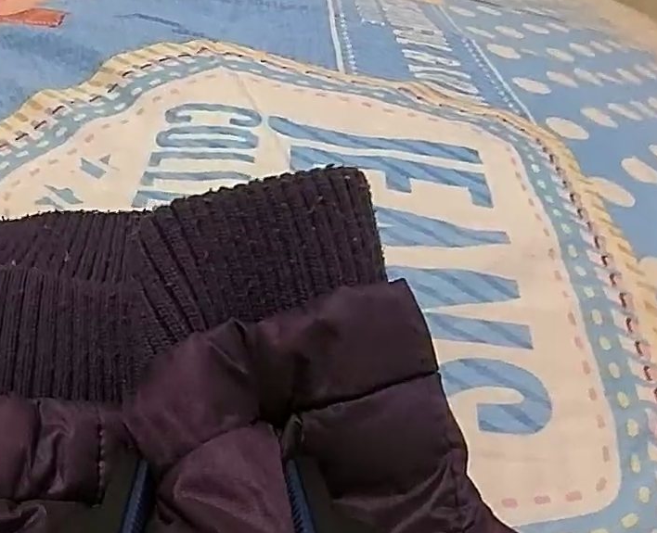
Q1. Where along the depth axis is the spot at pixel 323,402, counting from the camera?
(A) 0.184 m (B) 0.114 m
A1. (B)

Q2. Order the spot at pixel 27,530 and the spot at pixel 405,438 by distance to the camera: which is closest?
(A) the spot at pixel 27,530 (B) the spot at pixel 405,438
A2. (A)

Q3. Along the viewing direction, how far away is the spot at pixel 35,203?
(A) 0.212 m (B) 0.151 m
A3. (A)

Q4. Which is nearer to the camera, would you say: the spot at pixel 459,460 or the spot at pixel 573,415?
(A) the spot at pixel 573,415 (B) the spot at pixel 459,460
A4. (B)

